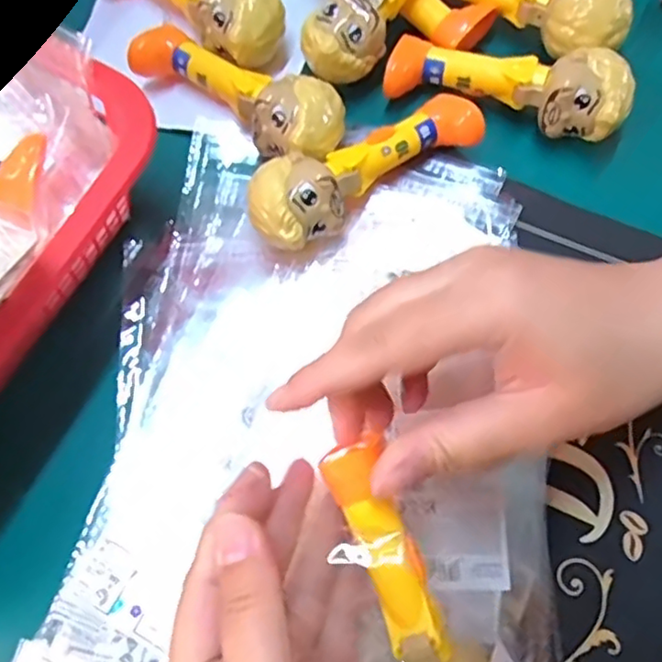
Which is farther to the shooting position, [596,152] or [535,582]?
[596,152]

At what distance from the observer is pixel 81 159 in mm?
315

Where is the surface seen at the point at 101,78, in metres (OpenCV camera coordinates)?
(-0.102, -0.113, 0.278)

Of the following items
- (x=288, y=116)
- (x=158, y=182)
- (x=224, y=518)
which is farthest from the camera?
(x=158, y=182)

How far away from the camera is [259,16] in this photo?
1.057ft

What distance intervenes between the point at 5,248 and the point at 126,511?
13.7cm

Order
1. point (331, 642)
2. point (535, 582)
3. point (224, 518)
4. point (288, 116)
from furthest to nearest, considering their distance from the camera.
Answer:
point (288, 116)
point (535, 582)
point (331, 642)
point (224, 518)

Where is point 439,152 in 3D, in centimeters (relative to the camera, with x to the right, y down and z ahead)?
(5.8, -9.6, 33.5)

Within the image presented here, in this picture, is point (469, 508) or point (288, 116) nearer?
point (469, 508)

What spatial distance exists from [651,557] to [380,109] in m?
0.259

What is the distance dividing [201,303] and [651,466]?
0.737ft

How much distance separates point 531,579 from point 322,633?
9.8 centimetres

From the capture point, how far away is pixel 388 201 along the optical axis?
324mm

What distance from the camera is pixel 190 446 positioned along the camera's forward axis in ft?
0.937

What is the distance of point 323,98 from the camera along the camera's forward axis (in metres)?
0.305

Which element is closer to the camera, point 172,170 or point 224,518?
point 224,518

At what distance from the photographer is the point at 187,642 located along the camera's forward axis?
0.657 feet

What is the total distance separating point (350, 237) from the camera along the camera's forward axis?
1.032ft

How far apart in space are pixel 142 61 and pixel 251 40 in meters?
0.064

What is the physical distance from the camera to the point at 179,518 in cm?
27.4

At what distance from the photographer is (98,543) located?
0.271 metres

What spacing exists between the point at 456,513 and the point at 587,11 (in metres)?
0.257

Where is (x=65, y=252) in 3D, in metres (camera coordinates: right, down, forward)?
(-0.110, -0.033, 0.259)
